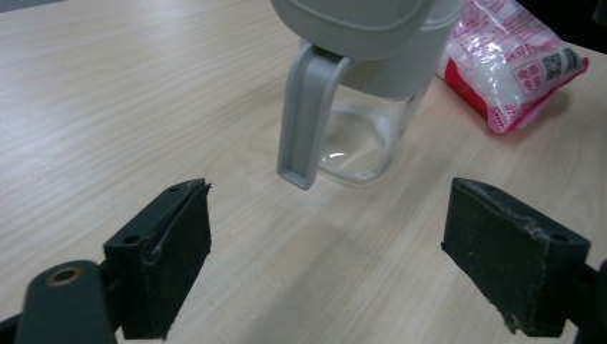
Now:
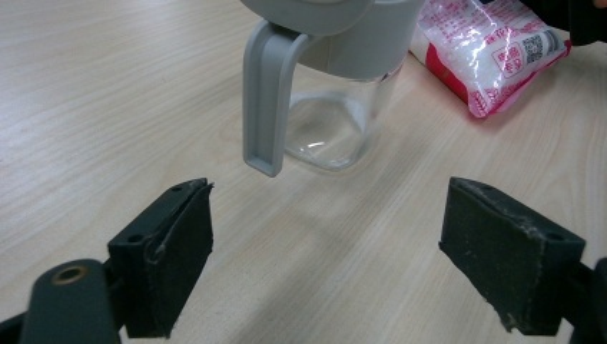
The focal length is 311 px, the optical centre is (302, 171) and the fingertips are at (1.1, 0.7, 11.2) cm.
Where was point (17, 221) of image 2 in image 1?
[61, 227]
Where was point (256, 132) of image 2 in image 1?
[292, 147]
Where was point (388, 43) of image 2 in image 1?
[421, 66]
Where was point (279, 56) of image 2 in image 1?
[323, 77]
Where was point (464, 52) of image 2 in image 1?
[484, 68]
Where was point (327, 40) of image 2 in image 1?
[364, 62]
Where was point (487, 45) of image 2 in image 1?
[508, 62]
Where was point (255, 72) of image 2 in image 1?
[297, 91]
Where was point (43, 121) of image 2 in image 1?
[79, 129]
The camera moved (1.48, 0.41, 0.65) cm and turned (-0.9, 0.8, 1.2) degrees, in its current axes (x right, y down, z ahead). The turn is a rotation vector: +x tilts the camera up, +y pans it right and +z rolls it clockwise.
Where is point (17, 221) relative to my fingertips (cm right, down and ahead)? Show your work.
In image 1: (61, 227)
Lens distortion: small
Corrected for the turn = (61, 227) rotated by (0.9, -0.8, -1.2) degrees = (56, 228)
Shift in x = 56 - 17 = 39 px
Pixels from centre = 56 - 302 = -246 px
Depth = (focal length * move right - pixels from centre * move ahead) / shift = (311 * 1.48 - (-246) * 0.65) / 39 = (460.28 - (-159.9)) / 39 = 620.18 / 39 = 15.9 cm
Right of the camera = (x - centre x) * depth / focal length = (17 - 302) * 15.9 / 311 = -14.6 cm
Down from the camera = (y - centre y) * depth / focal length = (221 - 171) * 15.9 / 311 = 2.6 cm
Offset = (right, down, depth) - fingertips = (-14.6, 2.6, 15.9) - (1.1, 0.7, 11.2) = (-15.7, 1.9, 4.7) cm
Is that point where the fingertips would close? no
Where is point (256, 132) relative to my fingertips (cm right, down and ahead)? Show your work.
In image 1: (292, 147)
Lens distortion: small
Corrected for the turn = (292, 147) rotated by (0.9, -0.8, -1.2) degrees = (287, 142)
Shift in x = 287 - 256 = 31 px
Pixels from centre = 287 - 302 = -15 px
Depth = (focal length * move right - pixels from centre * move ahead) / shift = (311 * 1.48 - (-15) * 0.65) / 31 = (460.28 - (-9.75)) / 31 = 470.03 / 31 = 15.2 cm
Right of the camera = (x - centre x) * depth / focal length = (256 - 302) * 15.2 / 311 = -2.2 cm
Down from the camera = (y - centre y) * depth / focal length = (132 - 171) * 15.2 / 311 = -1.9 cm
Offset = (right, down, depth) - fingertips = (-2.2, -1.9, 15.2) - (1.1, 0.7, 11.2) = (-3.3, -2.6, 4.0) cm
Is that point where the fingertips would close? no
